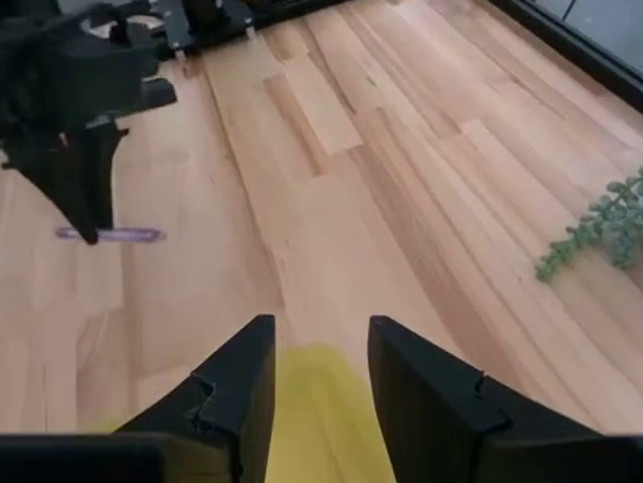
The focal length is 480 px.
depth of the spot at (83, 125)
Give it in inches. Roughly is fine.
12 in

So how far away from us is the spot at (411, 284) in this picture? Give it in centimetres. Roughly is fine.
40 cm

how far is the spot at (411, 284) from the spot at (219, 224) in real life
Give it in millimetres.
196 mm

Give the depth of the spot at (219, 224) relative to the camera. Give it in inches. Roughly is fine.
18 in

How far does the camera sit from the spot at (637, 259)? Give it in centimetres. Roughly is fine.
39 cm

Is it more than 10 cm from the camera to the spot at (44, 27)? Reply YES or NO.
YES

